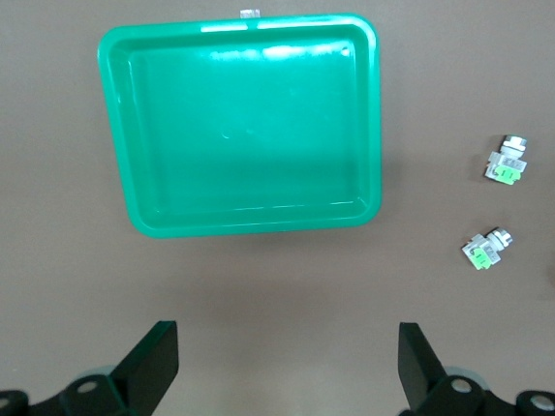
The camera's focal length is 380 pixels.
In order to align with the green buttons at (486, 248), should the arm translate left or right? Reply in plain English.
The green buttons at (486, 248) is positioned to the gripper's right.
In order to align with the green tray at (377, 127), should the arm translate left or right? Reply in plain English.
The green tray at (377, 127) is positioned to the gripper's right.
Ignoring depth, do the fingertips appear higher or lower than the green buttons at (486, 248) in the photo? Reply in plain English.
In the photo, the fingertips appear lower than the green buttons at (486, 248).
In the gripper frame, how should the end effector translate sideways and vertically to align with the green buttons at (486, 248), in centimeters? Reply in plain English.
To line the gripper up with the green buttons at (486, 248) in its own frame, it should move 25.2cm right and 5.1cm down.
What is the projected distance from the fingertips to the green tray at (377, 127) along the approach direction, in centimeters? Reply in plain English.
Counting only the direction the gripper points, the green tray at (377, 127) is ahead of the jaw tips by 32.5cm.
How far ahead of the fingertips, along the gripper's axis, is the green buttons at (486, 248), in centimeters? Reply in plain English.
The along-axis distance from the fingertips to the green buttons at (486, 248) works out to 35.4cm.
